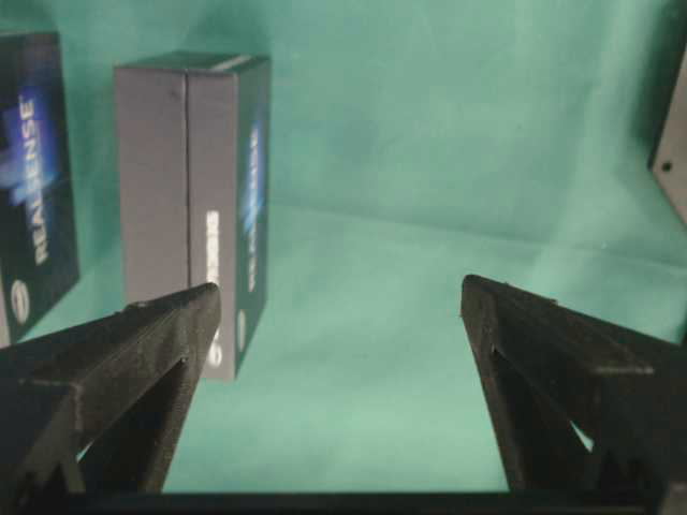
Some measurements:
In camera coordinates, the point at (656, 366) has a depth of 9.7 centimeters.
In terms of distance to the camera, between the point at (43, 356) and the point at (497, 191) the larger belongs to the point at (497, 191).
From the viewpoint of this photo, the point at (159, 417) is 13.1 centimeters away.
Out of the point at (280, 119) and the point at (178, 128), closest to the camera is the point at (178, 128).
The distance between the lens and the point at (75, 148) is 39.5 centimeters.
The actual distance between the point at (43, 356) and the point at (497, 191) is close to 31.9 centimeters.
